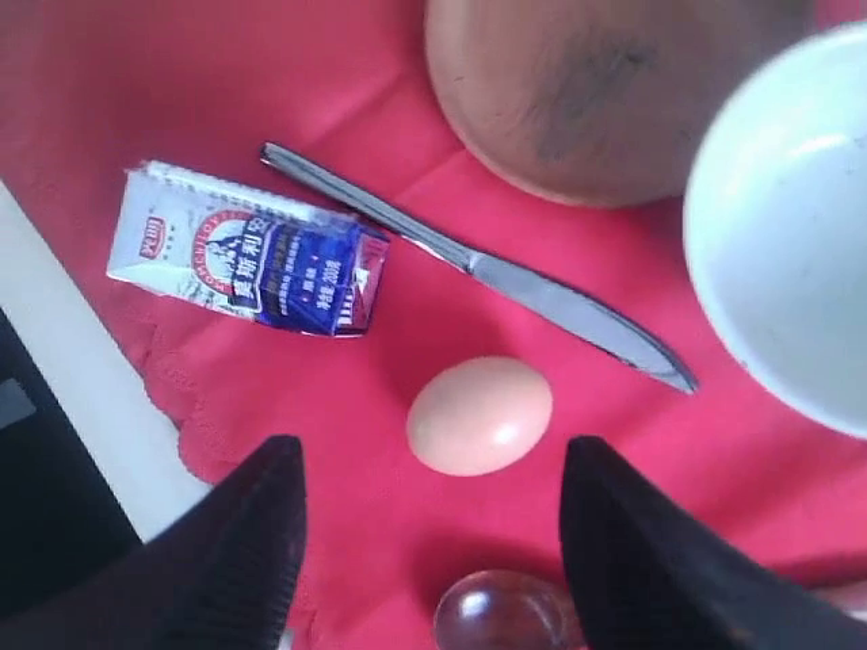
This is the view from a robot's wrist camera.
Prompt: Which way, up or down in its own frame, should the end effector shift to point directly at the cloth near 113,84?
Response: It's up in the gripper's frame.

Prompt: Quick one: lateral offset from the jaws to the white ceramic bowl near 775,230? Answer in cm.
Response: It's 13.1 centimeters to the right.

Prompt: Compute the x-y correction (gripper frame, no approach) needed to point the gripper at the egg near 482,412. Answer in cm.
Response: Move the gripper 1.9 centimeters to the right and 5.0 centimeters down.

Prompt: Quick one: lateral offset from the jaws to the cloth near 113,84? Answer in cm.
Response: It's 15.4 centimeters to the left.

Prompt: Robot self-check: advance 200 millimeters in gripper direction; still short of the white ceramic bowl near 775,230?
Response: No

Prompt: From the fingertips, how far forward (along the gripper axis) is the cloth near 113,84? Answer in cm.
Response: It's 24.6 centimeters.

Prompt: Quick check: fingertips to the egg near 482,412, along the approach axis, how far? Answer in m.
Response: Close to 0.112 meters.

